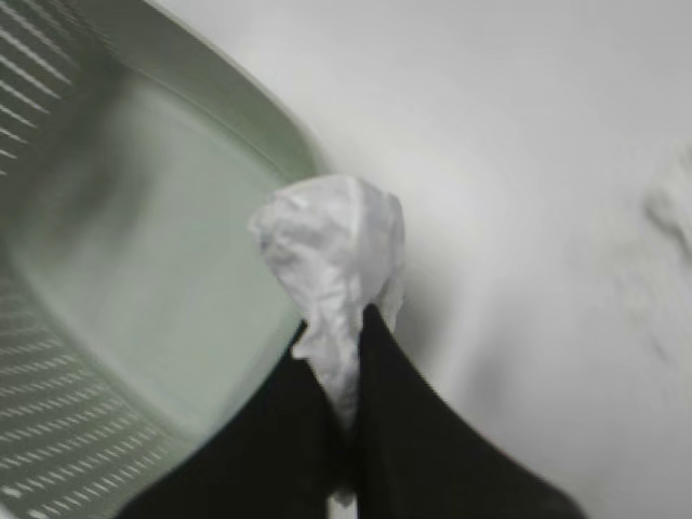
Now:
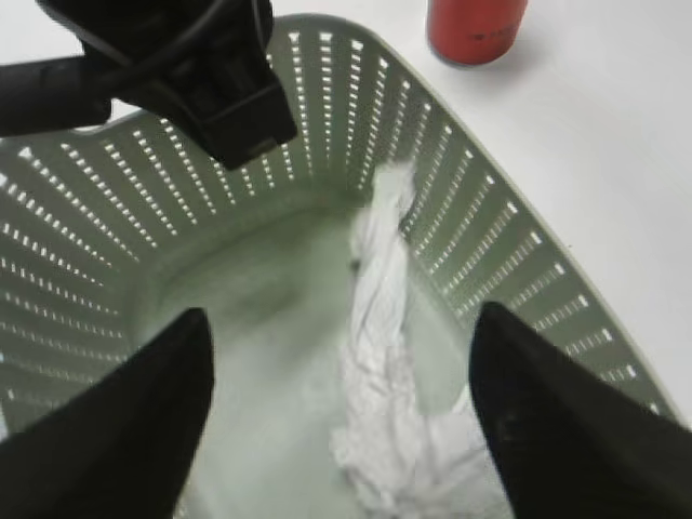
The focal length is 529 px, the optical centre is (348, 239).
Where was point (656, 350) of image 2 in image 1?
[465, 137]
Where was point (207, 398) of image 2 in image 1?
on the gripper
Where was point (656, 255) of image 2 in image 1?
[450, 57]
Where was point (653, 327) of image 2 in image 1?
[459, 119]
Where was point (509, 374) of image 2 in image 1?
on the gripper
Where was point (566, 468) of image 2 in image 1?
on the gripper
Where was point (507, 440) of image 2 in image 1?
on the gripper
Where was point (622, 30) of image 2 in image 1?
out of view
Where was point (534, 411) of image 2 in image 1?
on the gripper
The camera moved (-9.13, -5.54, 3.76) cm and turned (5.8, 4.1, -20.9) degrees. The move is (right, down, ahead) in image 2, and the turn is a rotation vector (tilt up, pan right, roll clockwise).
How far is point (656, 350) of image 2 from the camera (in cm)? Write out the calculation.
Match in image 1: (465, 137)
Lens distortion: small
Corrected for the turn = (465, 137) rotated by (-5.8, -4.1, 20.9) degrees = (444, 232)
Disparity in x = 444 − 656 = -212 px
Pixels from centre = 444 − 348 = 96 px
Depth = (focal length × move right − pixels from centre × move ahead) ÷ disparity = (529 × (-9.13) − 96 × 3.76) ÷ (-212) = (-4829.77 − 360.96) ÷ (-212) = -5190.73 ÷ (-212) = 24.5 cm
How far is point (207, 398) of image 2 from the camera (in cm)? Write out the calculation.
Match in image 1: it moves with the camera, so can't triangulate
Depth ≈ 9.0 cm
